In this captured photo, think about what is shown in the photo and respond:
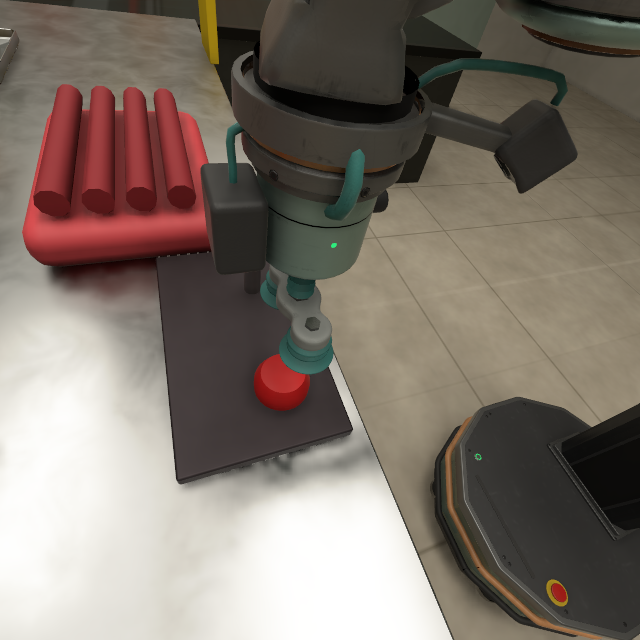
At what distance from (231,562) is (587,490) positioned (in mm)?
1071

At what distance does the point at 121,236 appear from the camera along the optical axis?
1.067 feet

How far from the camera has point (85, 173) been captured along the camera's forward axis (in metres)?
0.32

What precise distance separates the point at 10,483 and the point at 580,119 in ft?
16.88

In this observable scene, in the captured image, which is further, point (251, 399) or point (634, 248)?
point (634, 248)

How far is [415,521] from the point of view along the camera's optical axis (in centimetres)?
106.0

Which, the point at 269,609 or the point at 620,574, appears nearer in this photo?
the point at 269,609

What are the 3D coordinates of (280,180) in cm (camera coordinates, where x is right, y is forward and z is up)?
(-1.3, 11.9, 4.8)

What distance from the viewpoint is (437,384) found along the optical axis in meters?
1.38

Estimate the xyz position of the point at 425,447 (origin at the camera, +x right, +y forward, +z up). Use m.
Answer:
(0.364, 1.209, -0.440)

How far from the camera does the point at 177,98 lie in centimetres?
60.5

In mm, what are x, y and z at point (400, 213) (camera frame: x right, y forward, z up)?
(480, 2089, 635)

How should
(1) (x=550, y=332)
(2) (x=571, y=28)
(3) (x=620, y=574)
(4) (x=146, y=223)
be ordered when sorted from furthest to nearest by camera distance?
(1) (x=550, y=332), (3) (x=620, y=574), (4) (x=146, y=223), (2) (x=571, y=28)

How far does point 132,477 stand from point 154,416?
0.04 metres

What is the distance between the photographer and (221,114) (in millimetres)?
593

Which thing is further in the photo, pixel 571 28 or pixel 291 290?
pixel 291 290

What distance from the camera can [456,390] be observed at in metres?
1.37

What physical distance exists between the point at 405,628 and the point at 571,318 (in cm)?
195.4

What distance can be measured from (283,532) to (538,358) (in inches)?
64.64

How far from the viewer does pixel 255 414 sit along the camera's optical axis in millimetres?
267

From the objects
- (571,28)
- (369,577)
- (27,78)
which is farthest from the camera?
(27,78)

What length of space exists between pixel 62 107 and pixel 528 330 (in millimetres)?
1804

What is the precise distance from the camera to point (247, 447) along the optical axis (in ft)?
0.82
